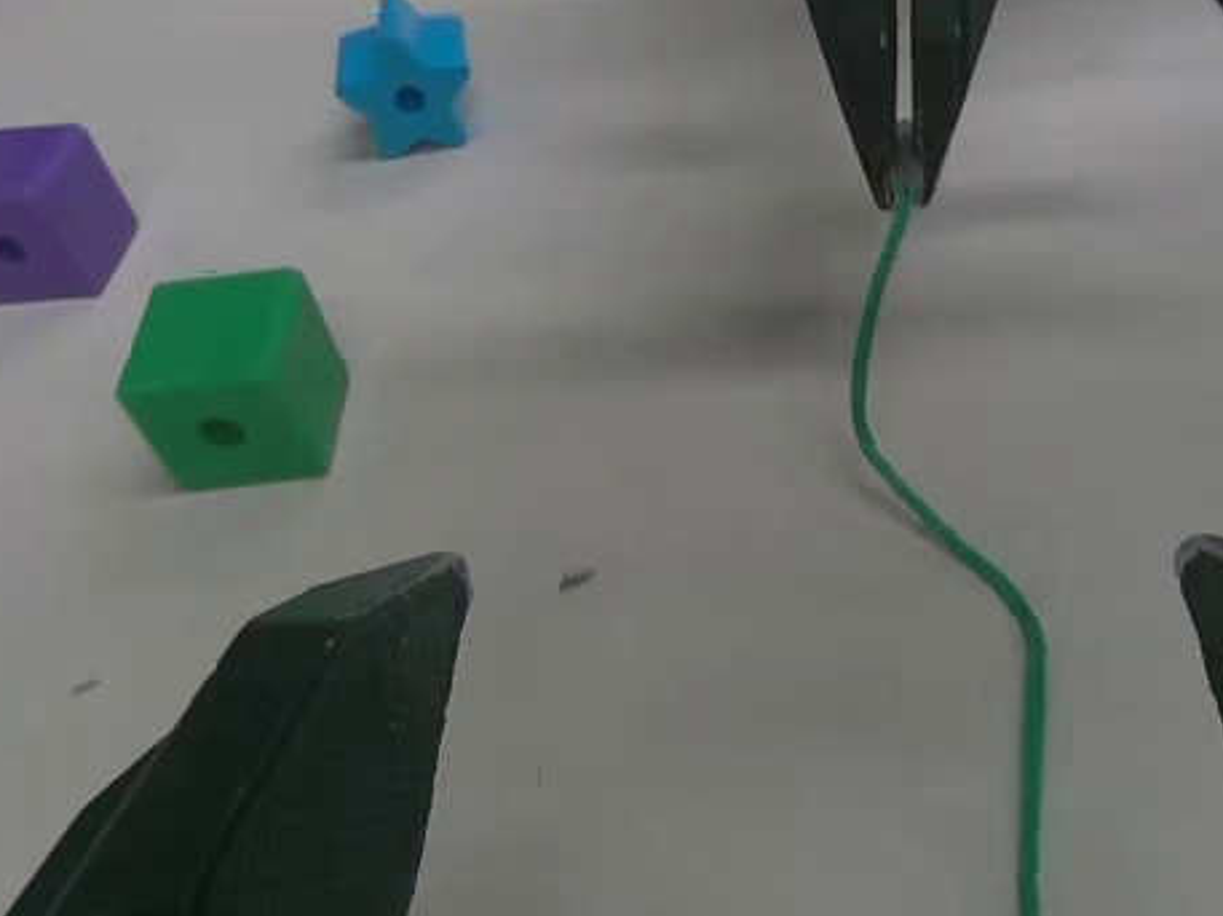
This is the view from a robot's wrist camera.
Query: Which side of the green block at <234, 381> is the purple block at <25, 207> not on, right or left?
Result: Right
Query: If the blue block at <400, 65> were slid straight up to the top edge of the photo, would it still be in the right half?
Result: No
Query: Sliding the purple block at <25, 207> straight sideways in the image until it meets the blue block at <400, 65>, which direction would it travel: left or right?
Result: Right
